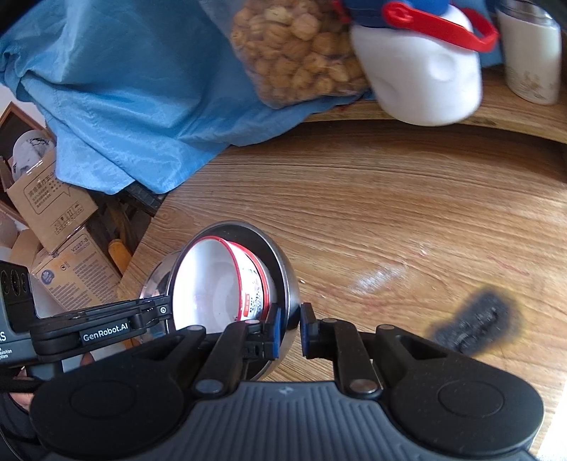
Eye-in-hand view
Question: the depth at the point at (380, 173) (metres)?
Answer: 0.282 m

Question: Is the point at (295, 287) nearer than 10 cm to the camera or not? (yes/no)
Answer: no

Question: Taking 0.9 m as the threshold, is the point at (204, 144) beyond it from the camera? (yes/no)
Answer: no

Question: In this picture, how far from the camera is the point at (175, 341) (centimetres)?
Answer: 7.9 cm

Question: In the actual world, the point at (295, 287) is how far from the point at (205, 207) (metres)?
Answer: 0.336 m

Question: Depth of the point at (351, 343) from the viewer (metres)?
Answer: 0.080 m

